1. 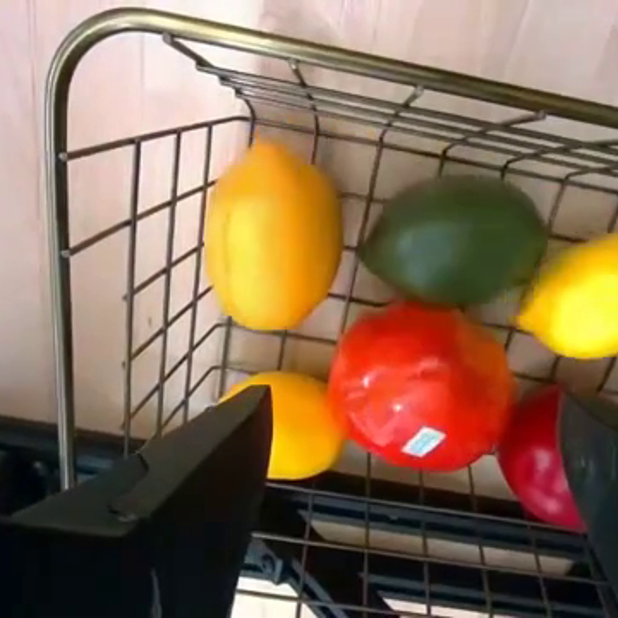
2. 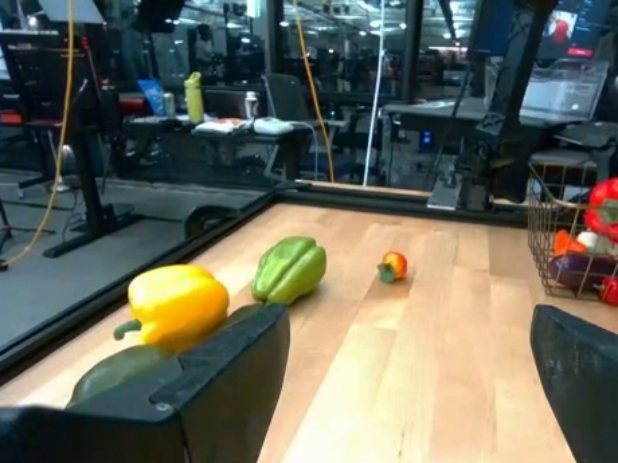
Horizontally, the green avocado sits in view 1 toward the right.
